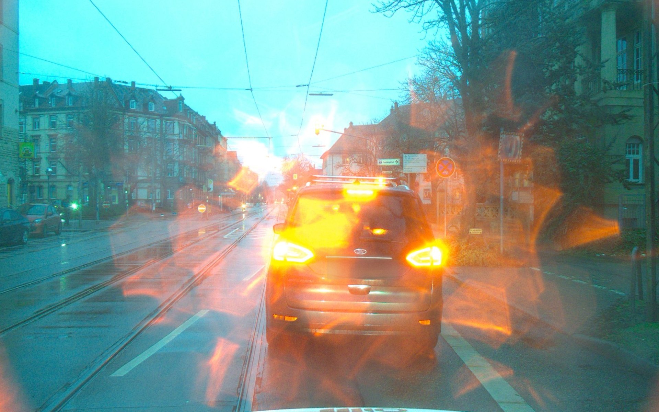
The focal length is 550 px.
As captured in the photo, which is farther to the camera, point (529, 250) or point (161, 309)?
point (529, 250)

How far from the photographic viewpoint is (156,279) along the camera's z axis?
35.8 feet

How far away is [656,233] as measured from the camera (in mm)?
6577

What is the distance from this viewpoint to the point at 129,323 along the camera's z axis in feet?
23.1

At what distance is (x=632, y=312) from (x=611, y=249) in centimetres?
976

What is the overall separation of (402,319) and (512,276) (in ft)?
25.5

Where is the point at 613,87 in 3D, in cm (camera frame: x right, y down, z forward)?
(1002, -395, 1993)

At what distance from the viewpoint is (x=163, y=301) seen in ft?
28.8

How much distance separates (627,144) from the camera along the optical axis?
26.4m

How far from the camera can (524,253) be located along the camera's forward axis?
16717mm

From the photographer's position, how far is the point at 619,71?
22.1m

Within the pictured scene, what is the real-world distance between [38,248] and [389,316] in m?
25.5

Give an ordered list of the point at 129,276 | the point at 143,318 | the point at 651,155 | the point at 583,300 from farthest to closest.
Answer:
the point at 129,276
the point at 583,300
the point at 143,318
the point at 651,155

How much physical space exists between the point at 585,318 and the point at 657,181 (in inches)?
87.4

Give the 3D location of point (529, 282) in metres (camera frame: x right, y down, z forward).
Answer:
(3.94, 1.54, 11.22)

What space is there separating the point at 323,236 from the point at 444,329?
1402 mm

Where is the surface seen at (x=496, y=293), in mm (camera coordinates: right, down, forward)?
(2999, 1598, 10297)

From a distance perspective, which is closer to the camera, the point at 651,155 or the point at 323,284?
the point at 323,284

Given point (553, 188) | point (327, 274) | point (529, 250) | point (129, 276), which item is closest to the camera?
point (327, 274)

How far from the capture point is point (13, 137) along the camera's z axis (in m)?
36.0

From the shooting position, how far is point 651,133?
663 cm

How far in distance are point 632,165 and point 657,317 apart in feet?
58.2

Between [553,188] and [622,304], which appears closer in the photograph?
[622,304]
